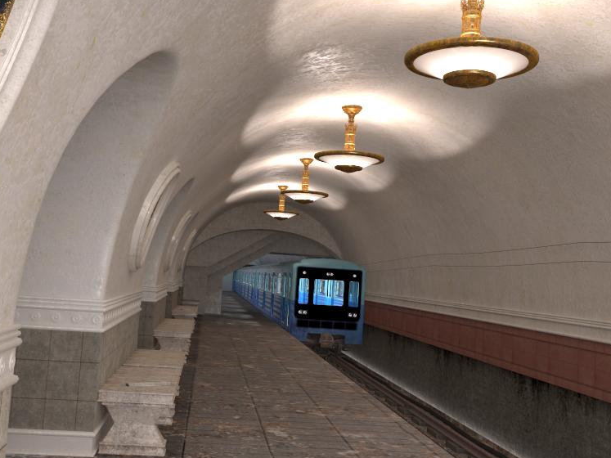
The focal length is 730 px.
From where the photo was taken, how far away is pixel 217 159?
1094cm

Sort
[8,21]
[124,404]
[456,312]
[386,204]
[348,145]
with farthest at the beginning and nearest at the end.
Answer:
[386,204]
[456,312]
[348,145]
[124,404]
[8,21]

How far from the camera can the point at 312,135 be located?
12.6 m

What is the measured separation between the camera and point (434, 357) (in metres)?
15.4

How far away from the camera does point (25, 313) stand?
571 cm

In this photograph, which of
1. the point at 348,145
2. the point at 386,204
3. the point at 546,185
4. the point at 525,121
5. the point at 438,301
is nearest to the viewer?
the point at 525,121

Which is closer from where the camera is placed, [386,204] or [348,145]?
[348,145]

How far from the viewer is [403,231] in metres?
16.5

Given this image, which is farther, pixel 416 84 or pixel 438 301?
pixel 438 301

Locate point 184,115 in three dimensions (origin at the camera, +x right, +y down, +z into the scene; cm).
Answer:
(-104, -98, 620)

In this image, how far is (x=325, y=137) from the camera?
12839 millimetres

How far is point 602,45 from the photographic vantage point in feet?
20.9

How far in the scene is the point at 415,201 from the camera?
14.4m

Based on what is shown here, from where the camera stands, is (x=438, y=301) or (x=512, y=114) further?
(x=438, y=301)

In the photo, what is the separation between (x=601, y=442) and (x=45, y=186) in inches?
314

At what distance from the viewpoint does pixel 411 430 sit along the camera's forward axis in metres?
7.67

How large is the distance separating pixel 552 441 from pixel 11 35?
386 inches

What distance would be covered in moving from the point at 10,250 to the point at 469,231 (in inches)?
417

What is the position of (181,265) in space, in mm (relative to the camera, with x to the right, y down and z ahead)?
(-3273, 957, 18993)

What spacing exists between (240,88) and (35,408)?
358cm

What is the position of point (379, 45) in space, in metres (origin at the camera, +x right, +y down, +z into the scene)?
(0.77, -1.93, 7.61)

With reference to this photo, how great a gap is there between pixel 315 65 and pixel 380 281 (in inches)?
498

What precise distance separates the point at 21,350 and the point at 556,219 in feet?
22.4
